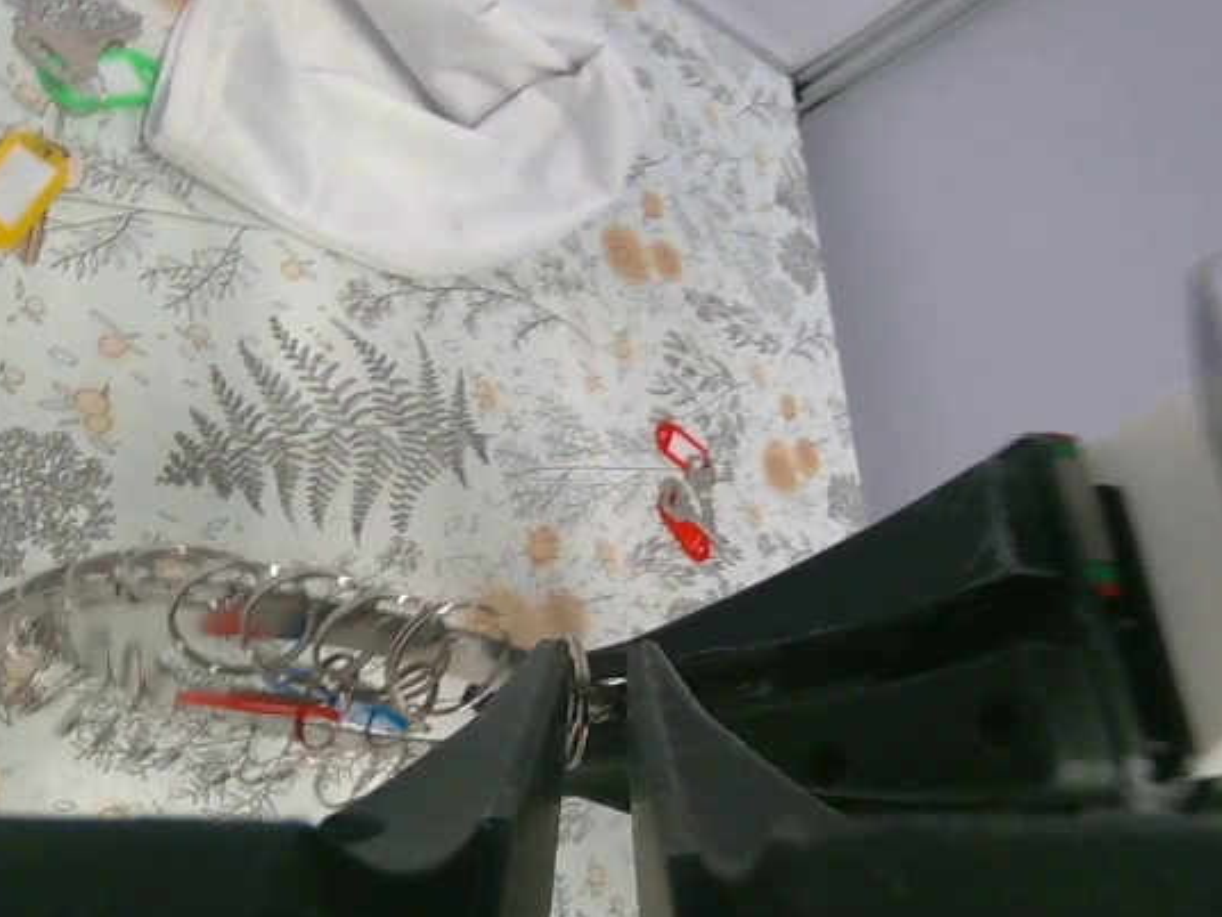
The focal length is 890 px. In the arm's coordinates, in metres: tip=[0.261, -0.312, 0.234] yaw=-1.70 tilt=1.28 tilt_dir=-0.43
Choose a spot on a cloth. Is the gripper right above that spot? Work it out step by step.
Cloth: at (418, 131)
Where the gripper would land: (133, 733)
Error right in the image ≈ 0.079 m
Error up in the image ≈ 0.285 m
Image right, in the arm's axes = (cos(yaw), sin(yaw)) = (cos(-1.70), sin(-1.70)) = (-0.129, -0.992)
Image up, in the arm's axes = (-sin(yaw), cos(yaw)) = (0.992, -0.129)
Move = error right × image right + error up × image up = 0.079 × (-0.129, -0.992) + 0.285 × (0.992, -0.129) = (0.273, -0.115) m
New position = tip + move = (0.261, -0.312) + (0.273, -0.115) = (0.534, -0.427) m
Length of the move = √(0.273² + (-0.115)²) = 0.296 m
Lined up (within 0.02 m)? 0.296 ≥ 0.02, so no
